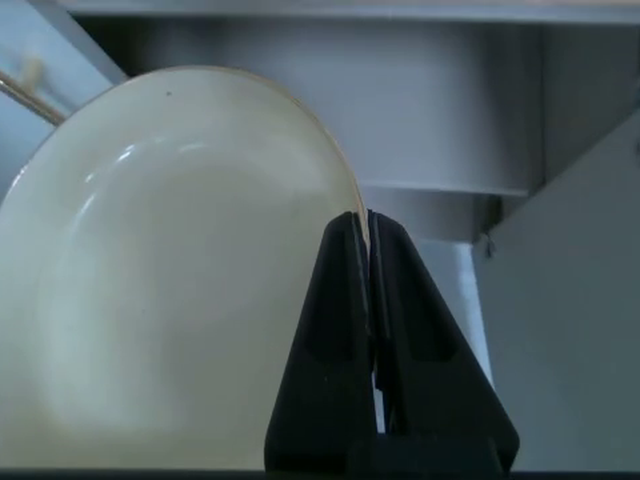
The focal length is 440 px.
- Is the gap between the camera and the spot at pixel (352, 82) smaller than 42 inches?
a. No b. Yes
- b. Yes
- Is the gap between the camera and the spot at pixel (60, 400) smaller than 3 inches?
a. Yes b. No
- b. No
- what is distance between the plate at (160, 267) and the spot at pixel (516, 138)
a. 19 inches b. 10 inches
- a. 19 inches
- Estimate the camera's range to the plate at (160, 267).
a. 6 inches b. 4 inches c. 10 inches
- a. 6 inches
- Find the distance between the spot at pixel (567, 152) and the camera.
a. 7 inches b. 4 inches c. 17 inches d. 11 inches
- c. 17 inches
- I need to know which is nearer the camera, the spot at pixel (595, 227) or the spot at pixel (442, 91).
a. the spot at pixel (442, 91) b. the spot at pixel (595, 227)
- b. the spot at pixel (595, 227)
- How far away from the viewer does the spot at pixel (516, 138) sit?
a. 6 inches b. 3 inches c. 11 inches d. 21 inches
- d. 21 inches
